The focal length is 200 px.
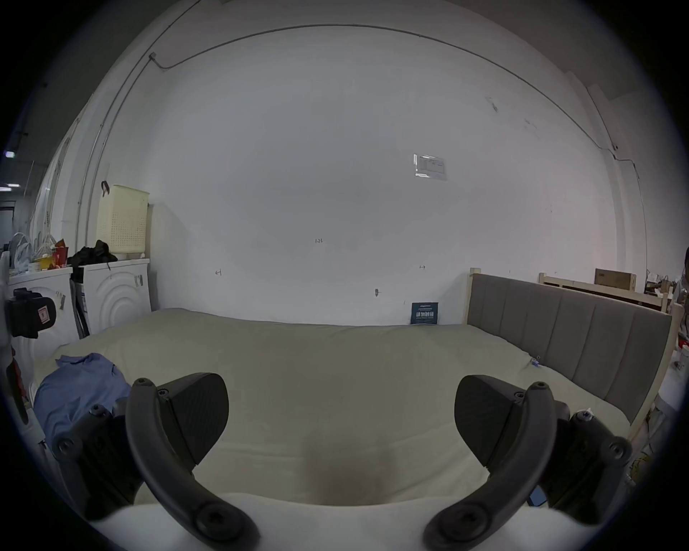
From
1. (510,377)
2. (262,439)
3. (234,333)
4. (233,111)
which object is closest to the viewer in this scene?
(262,439)

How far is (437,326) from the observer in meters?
1.072

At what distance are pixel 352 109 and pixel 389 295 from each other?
123.4 centimetres

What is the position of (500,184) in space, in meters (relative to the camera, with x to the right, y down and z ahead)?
(1.145, -0.671, 1.120)

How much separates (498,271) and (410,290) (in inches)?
28.01

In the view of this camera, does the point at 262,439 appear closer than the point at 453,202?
Yes

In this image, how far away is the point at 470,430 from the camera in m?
0.057

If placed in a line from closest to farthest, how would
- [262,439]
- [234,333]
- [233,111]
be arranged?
[262,439] < [234,333] < [233,111]

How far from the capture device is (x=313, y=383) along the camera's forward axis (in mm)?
549

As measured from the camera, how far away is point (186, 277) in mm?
1118

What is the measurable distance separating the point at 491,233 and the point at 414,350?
101.3 centimetres

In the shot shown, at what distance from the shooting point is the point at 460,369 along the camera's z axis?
0.589 m

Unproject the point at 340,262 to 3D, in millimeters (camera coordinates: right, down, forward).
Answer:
(-24, -78, 1139)

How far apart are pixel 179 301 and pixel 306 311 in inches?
37.19

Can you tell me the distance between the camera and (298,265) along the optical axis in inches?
44.61

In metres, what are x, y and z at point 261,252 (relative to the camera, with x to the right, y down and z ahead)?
(-0.483, -0.135, 1.121)

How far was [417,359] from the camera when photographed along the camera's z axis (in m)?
0.699

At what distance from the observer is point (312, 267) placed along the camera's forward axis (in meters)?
1.136

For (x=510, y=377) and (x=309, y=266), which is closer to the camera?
(x=510, y=377)

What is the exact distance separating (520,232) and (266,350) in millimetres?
1822

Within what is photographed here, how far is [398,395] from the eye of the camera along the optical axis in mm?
495

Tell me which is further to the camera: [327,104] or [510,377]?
[327,104]

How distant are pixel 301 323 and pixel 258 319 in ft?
0.882
